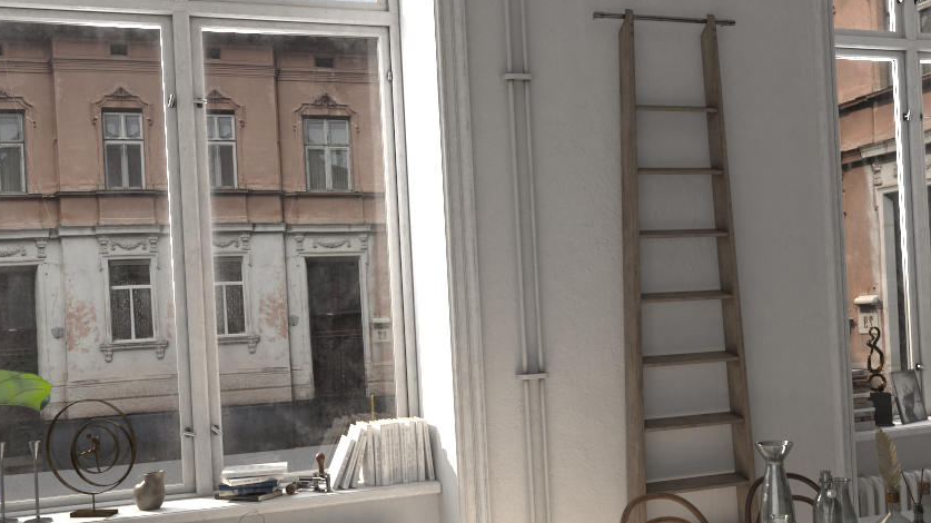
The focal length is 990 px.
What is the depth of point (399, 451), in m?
4.02
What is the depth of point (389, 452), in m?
4.02
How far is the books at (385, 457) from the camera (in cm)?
401.0
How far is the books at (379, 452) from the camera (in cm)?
399.4
